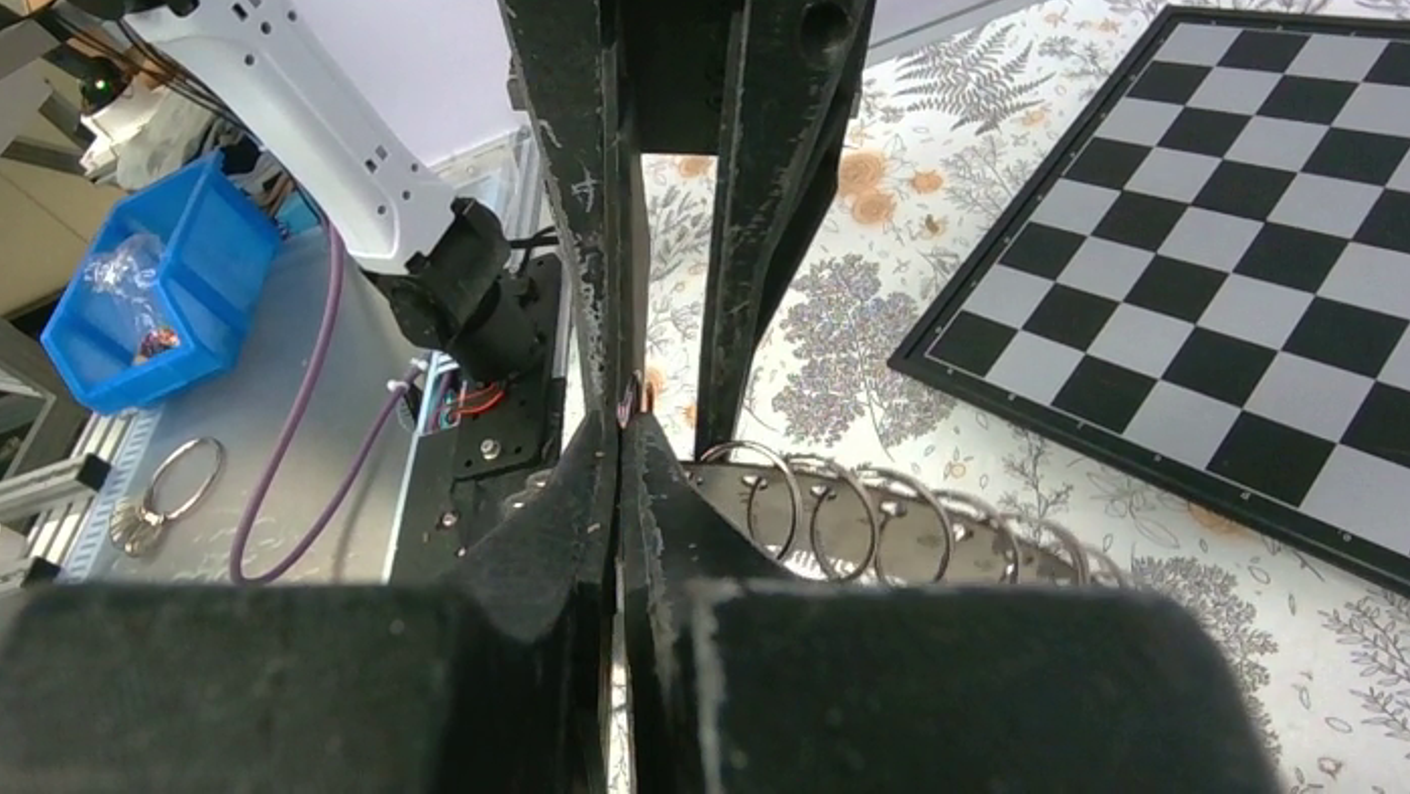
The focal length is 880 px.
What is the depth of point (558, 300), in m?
0.68
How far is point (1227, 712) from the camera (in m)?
0.03
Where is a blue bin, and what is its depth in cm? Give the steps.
Location: (217, 233)
Edges: (49, 352), (275, 231)
Size in pixels = √((275 − 49)² + (352 − 231)²) = 256 px
Real size ≈ 24.2 cm
Distance from the camera = focal length × real size ÷ size in pixels = 880 × 24.2 ÷ 256 = 83.2 cm
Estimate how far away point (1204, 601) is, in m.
0.37
